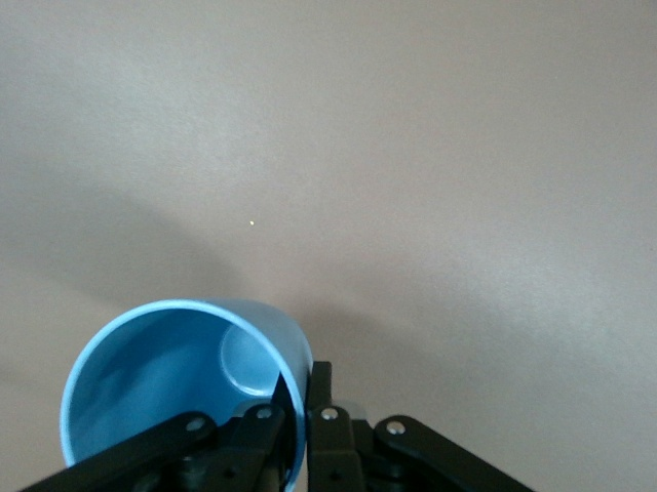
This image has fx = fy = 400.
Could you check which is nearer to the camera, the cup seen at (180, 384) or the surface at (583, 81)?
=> the cup seen at (180, 384)
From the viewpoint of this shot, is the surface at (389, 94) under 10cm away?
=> no
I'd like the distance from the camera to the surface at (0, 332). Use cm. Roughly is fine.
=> 30cm
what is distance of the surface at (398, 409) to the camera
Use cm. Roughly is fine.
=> 31cm
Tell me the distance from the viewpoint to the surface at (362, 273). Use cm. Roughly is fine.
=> 30cm
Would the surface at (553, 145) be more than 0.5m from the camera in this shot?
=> no
